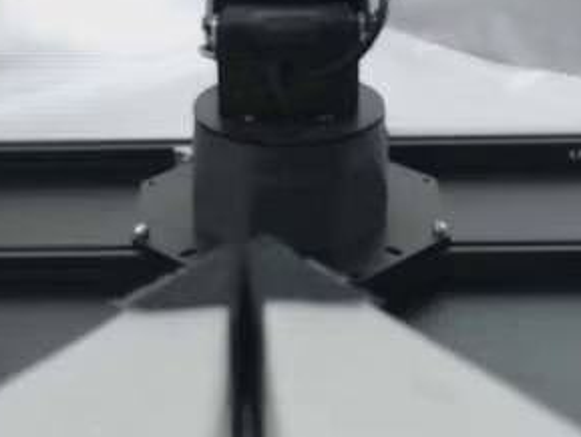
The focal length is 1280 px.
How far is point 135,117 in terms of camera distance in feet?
3.114

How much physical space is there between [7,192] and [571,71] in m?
0.474

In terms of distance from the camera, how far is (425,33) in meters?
1.065

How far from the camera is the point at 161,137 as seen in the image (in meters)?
0.923

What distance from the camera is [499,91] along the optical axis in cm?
102.6

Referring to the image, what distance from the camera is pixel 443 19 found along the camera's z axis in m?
1.059

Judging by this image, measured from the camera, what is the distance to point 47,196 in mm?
853

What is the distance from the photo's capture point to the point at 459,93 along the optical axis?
1019 mm

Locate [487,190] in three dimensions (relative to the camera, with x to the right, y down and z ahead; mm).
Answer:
(129, -18, 850)

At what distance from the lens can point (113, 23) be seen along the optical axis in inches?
39.24

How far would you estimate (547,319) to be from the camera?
0.700 metres

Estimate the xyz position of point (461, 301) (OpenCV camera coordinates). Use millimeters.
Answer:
(95, 46, 719)

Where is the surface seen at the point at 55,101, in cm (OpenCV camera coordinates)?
(-17.9, -8.9, 97.7)

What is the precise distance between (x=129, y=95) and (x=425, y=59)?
260mm
